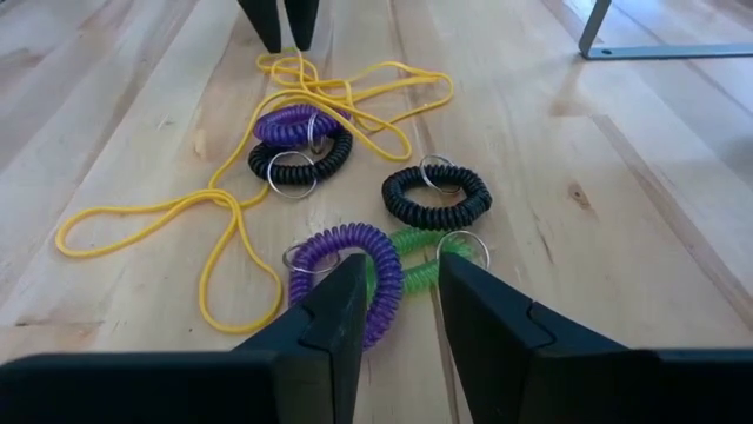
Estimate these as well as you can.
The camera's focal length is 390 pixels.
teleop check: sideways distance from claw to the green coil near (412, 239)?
Best guess: 0.6 cm to the right.
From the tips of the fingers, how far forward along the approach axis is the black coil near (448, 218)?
The black coil near (448, 218) is 6.3 cm ahead.
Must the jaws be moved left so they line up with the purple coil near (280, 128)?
yes
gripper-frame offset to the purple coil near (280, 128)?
It's 5.9 cm to the left, 2.6 cm up and 10.2 cm forward in the gripper's frame.
